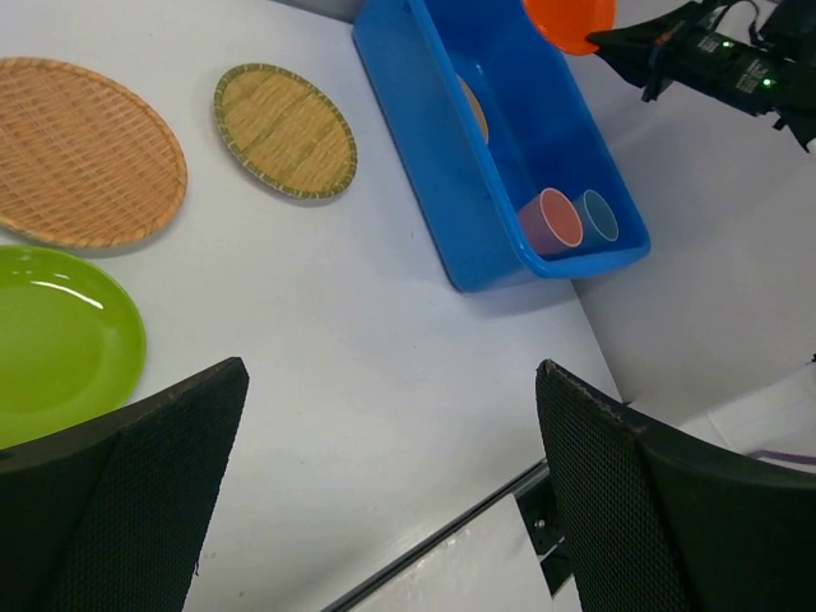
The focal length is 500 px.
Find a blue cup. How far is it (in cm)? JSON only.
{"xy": [602, 232], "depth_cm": 74.0}
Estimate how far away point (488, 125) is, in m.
0.891
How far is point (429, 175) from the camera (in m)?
0.663
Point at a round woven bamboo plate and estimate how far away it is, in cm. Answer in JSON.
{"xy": [92, 168], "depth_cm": 42.5}
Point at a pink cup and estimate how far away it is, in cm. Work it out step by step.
Location: (548, 217)
Edge pixels: (537, 195), (564, 250)
Size in pixels = sqrt((564 - 537)**2 + (250 - 195)**2) = 61 px
True size ~ 8.0 cm
Distance = focal length * true size / size in pixels = 500 * 8.0 / 61 = 65.6 cm
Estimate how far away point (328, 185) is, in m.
0.581
